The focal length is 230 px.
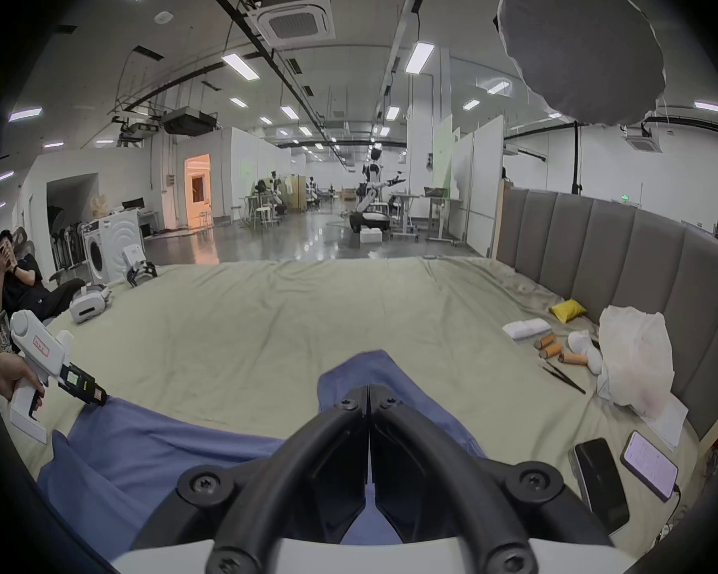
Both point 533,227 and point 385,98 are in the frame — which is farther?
point 385,98

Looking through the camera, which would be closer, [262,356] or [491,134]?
[262,356]

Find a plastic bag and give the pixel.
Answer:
(636, 363)

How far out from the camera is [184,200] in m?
5.453

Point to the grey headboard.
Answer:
[616,244]

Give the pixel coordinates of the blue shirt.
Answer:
[361, 368]

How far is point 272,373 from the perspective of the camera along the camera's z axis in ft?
1.190

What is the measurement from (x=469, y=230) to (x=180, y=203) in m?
7.639

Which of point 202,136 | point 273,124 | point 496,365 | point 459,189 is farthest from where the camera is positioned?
point 273,124

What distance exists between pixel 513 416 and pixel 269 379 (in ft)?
1.276

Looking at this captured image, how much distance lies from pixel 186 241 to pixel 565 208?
5842 millimetres

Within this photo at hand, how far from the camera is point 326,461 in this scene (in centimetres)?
6.1

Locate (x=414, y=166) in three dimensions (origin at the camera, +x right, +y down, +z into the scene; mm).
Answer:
(1316, -2932, 5071)

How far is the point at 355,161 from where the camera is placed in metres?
6.263

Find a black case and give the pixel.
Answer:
[598,481]

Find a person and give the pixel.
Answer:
(19, 276)

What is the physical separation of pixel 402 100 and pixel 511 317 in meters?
7.021

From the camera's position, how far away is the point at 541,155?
17.208 ft

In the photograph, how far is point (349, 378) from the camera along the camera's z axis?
0.356 meters

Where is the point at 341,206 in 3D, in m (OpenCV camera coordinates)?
(-0.497, -2.262, 6.286)

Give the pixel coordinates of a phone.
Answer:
[651, 463]

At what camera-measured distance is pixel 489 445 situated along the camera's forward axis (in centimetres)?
22.5

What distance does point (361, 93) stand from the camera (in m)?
5.510
